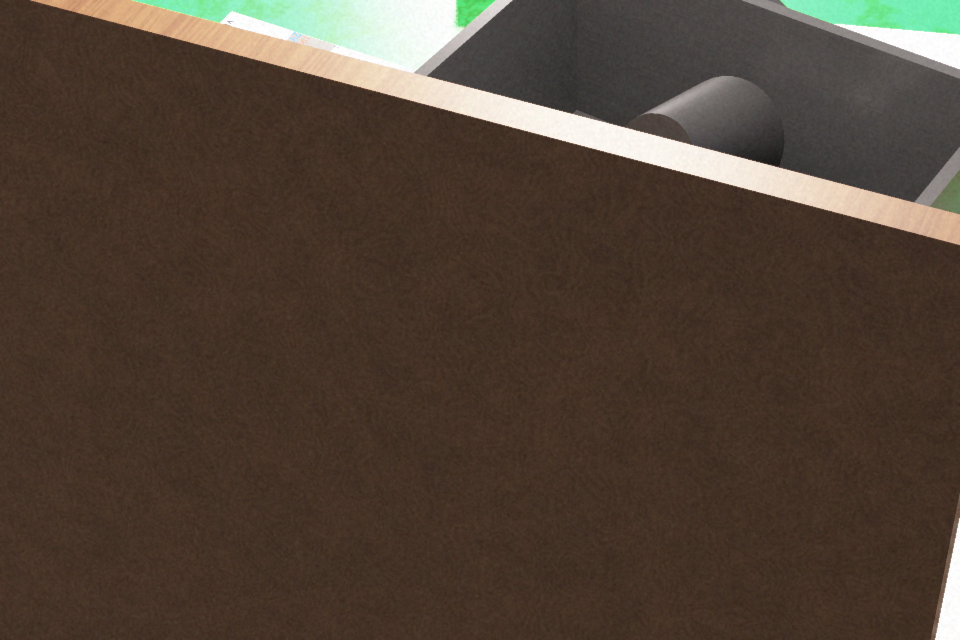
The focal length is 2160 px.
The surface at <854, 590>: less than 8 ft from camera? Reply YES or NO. YES
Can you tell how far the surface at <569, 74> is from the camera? 5.8 ft
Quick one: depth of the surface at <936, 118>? 5.2 ft
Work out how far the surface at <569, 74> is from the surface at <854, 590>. 2.4 ft
